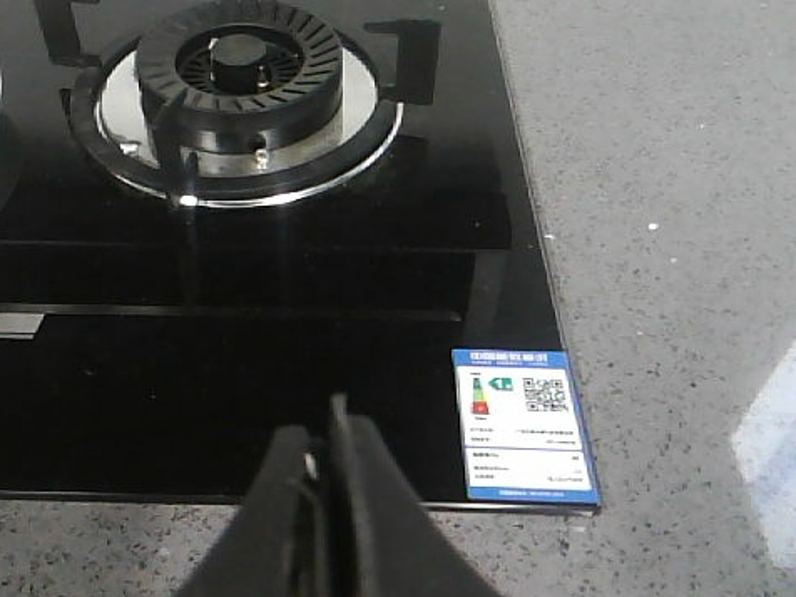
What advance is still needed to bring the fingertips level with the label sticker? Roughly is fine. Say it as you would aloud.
Seventeen centimetres
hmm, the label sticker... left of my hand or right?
Right
